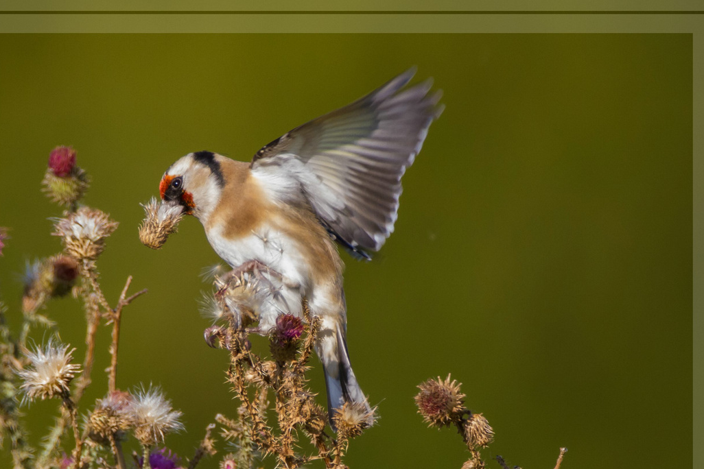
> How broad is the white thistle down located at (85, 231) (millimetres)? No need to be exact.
Around 28 millimeters.
